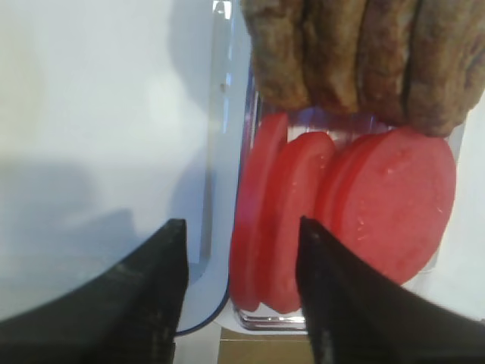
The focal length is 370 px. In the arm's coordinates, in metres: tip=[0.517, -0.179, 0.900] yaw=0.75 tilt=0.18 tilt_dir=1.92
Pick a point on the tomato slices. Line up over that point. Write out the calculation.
Tomato slices: at (356, 219)
Spot straight below the gripper: (241, 237)
Error right in the image ≈ 0.053 m
Error up in the image ≈ -0.006 m, after correcting for the viewing angle (in raw pixels, the point is above the landing spot)
Image right, in the arm's axes = (cos(yaw), sin(yaw)) = (cos(0.75), sin(0.75)) = (0.732, 0.682)
Image up, in the arm's axes = (-sin(yaw), cos(yaw)) = (-0.682, 0.732)
Move = error right × image right + error up × image up = 0.053 × (0.732, 0.682) + (-0.006) × (-0.682, 0.732) = (0.043, 0.032) m
Target = tip + move = (0.517, -0.179) + (0.043, 0.032) = (0.560, -0.147) m
Length of the move = √(0.043² + 0.032²) = 0.054 m
Lined up to begin with (within 0.02 m)? 0.054 ≥ 0.02, so no
